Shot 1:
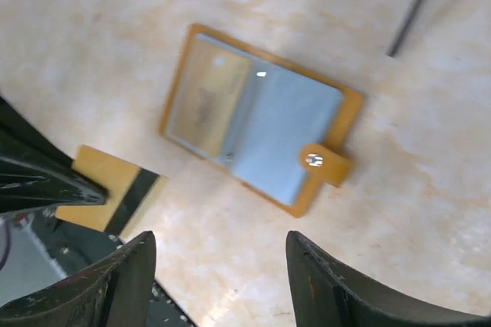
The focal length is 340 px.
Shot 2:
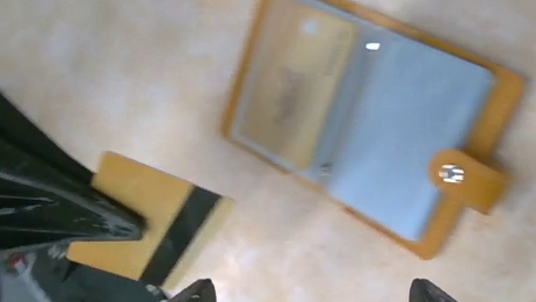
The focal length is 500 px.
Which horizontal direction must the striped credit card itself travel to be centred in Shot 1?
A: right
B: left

A

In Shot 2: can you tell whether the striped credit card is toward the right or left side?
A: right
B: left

B

